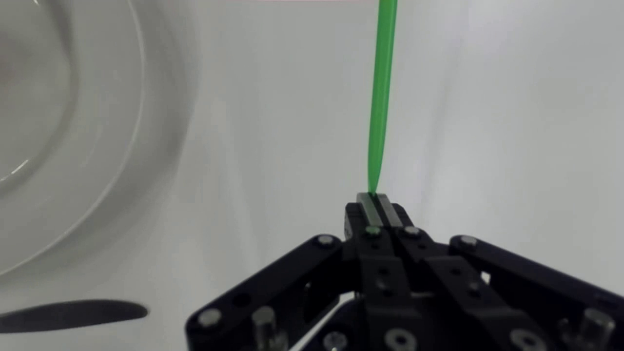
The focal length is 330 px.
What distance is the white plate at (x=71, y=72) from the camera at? 20.4 cm
